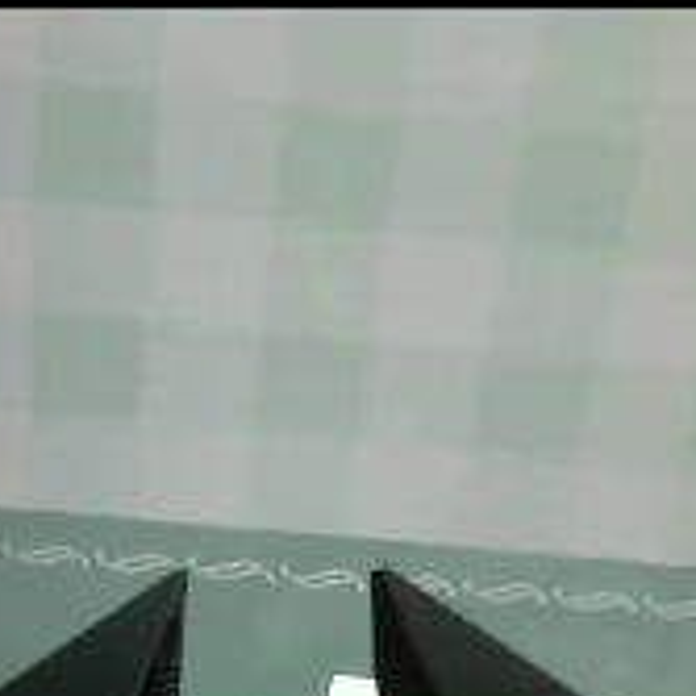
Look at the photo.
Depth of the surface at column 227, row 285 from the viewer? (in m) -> 0.345 m
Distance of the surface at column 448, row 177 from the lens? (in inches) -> 13.6 in
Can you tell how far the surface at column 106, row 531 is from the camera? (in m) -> 0.364 m
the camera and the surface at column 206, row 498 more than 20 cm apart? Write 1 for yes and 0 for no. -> 1
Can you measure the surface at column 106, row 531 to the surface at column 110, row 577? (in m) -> 0.020 m
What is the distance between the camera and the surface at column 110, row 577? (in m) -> 0.369 m
